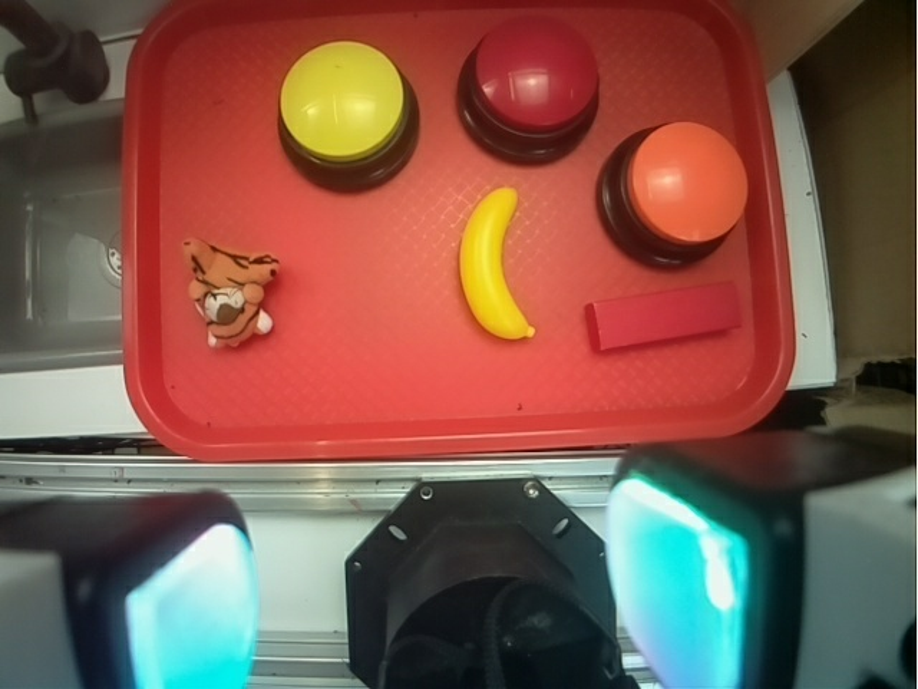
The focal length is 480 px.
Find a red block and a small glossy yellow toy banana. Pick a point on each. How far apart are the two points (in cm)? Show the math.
Red block: pixel (663, 315), depth: about 29.3 cm
Small glossy yellow toy banana: pixel (492, 266), depth: about 28.7 cm
Gap across the image: about 11.2 cm
Depth gap = 29.3 - 28.7 = 0.6 cm
Straight-line distance = sqrt(gap across the image^2 + depth gap^2) = sqrt(11.2^2 + 0.6^2) = 11.2 cm
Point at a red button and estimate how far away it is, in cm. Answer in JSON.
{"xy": [530, 78], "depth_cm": 26.6}
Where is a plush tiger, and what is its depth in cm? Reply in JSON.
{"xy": [227, 287], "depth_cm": 27.8}
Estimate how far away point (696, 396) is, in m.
0.304
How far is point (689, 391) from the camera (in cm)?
30.4
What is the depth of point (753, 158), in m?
0.300
